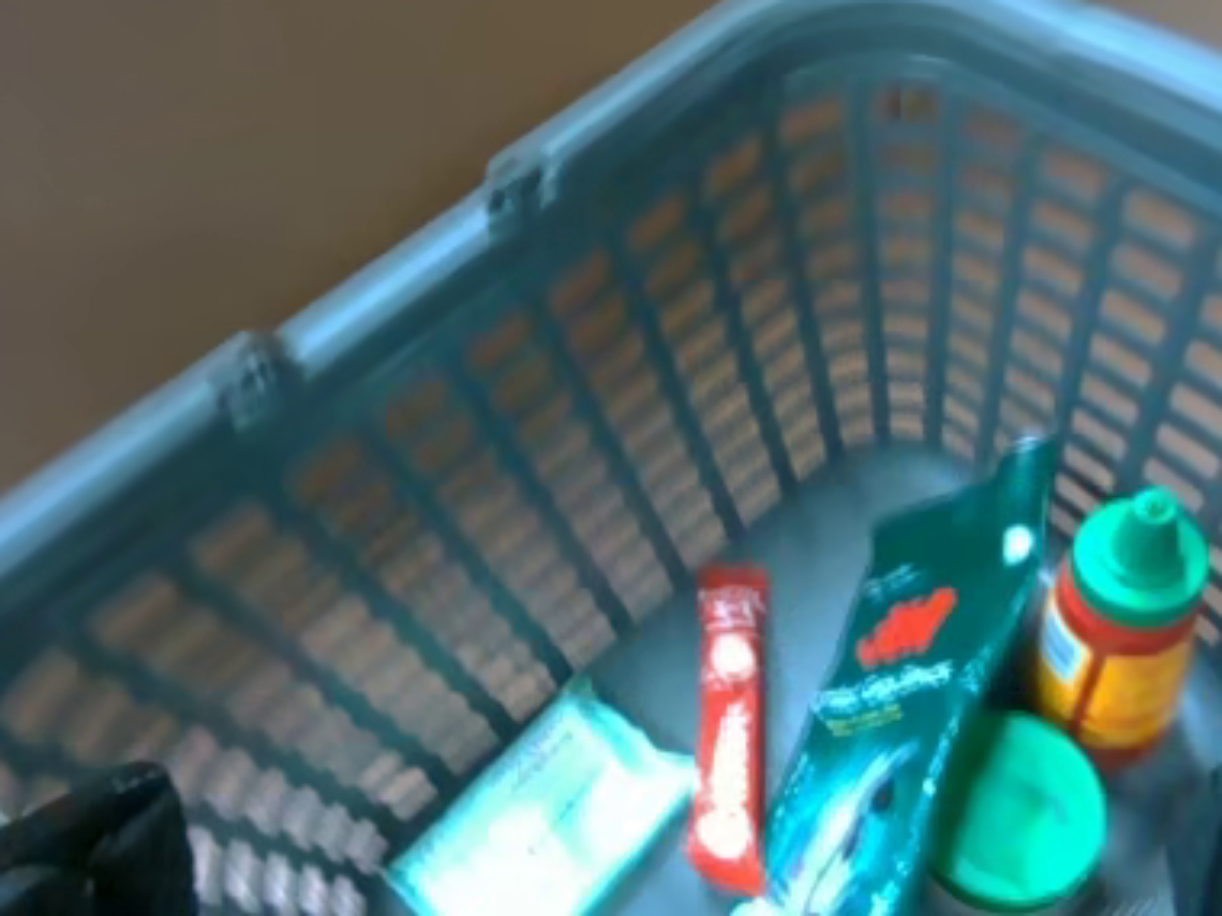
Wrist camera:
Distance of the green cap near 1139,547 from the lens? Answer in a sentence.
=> The camera is separated from the green cap near 1139,547 by 32.6 cm.
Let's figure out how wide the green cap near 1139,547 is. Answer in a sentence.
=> From the image, the width of the green cap near 1139,547 is estimated at 4.1 cm.
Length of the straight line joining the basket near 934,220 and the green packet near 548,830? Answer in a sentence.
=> The actual distance between the basket near 934,220 and the green packet near 548,830 is close to 30.3 cm.
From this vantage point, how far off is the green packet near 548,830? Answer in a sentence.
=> The z-distance from the camera to the green packet near 548,830 is 45.0 cm.
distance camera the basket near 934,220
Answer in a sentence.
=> From the look of it, the basket near 934,220 is 41.5 cm from the camera.
